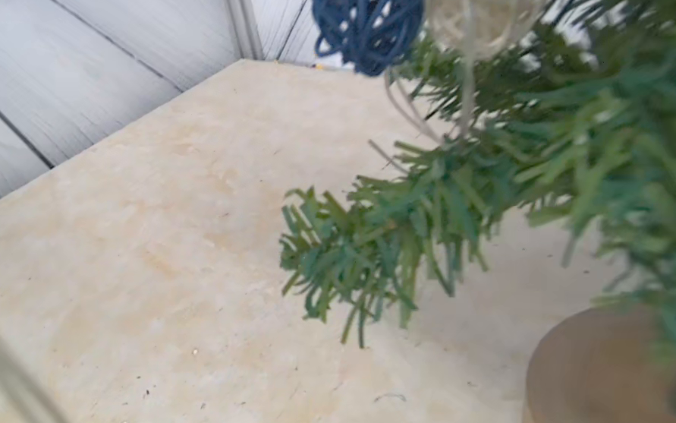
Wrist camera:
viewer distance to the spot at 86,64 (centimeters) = 63.6
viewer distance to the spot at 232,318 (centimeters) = 34.5
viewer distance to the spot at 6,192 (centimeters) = 58.6
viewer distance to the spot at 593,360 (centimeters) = 23.0
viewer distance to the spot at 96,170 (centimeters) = 56.6
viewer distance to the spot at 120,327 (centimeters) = 35.2
